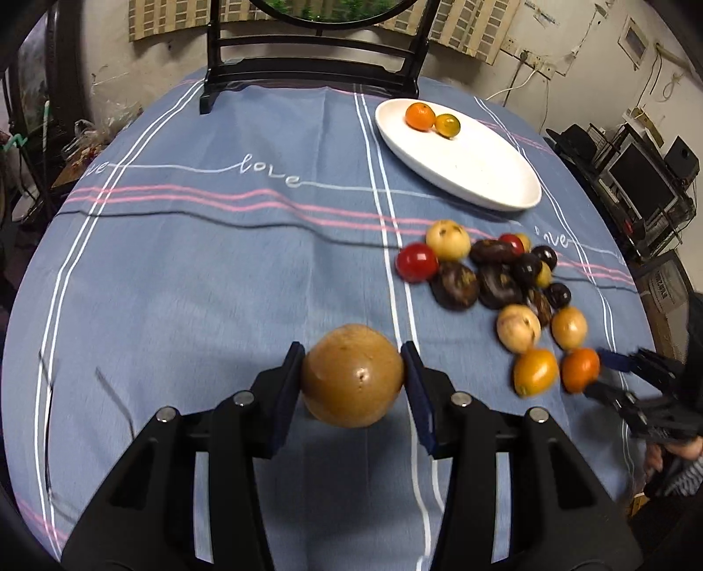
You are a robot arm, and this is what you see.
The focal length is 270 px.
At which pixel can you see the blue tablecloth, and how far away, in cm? (198, 272), 17.6 cm
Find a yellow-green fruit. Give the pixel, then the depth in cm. (447, 125), 34.0 cm
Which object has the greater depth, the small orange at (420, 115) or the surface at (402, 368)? small orange at (420, 115)
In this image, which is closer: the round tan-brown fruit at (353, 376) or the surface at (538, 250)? round tan-brown fruit at (353, 376)
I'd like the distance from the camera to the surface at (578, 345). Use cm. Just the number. 19.2
